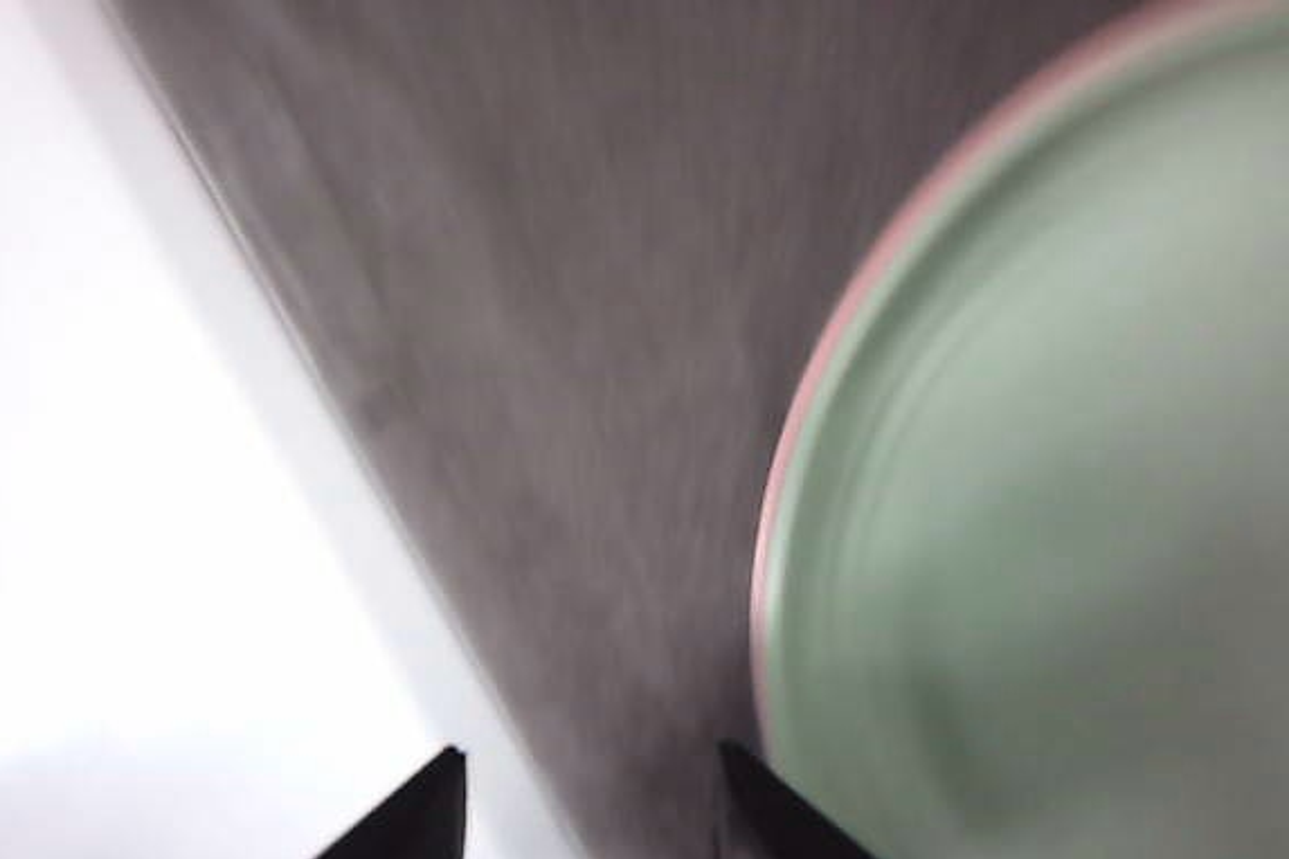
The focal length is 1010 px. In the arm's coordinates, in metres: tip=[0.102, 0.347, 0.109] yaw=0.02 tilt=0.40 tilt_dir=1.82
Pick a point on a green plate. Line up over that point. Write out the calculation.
Green plate: pixel (1022, 574)
Where the gripper would land: (630, 683)
Error right in the image ≈ 0.079 m
Error up in the image ≈ 0.024 m
Image right, in the arm's axes = (cos(yaw), sin(yaw)) = (cos(0.02), sin(0.02)) = (1.000, 0.020)
Image up, in the arm's axes = (-sin(yaw), cos(yaw)) = (-0.020, 1.000)
Move = error right × image right + error up × image up = 0.079 × (1.000, 0.020) + 0.024 × (-0.020, 1.000) = (0.079, 0.026) m
Target = tip + move = (0.102, 0.347) + (0.079, 0.026) = (0.181, 0.373) m
Length of the move = √(0.079² + 0.026²) = 0.083 m
Lined up before the move (within 0.02 m)? 0.083 ≥ 0.02, so no
